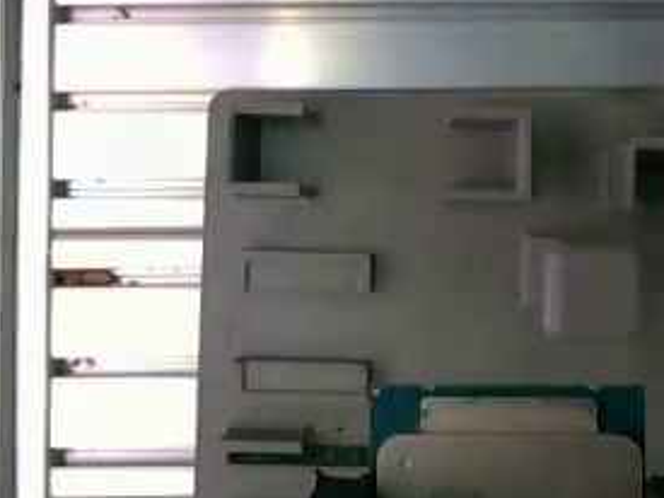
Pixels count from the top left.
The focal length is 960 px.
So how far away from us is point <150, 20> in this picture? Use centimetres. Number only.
44.3
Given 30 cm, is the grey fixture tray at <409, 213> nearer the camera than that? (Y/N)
N
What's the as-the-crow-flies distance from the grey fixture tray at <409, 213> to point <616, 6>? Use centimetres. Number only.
13.5
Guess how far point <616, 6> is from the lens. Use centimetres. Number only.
42.0
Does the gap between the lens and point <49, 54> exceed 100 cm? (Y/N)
N
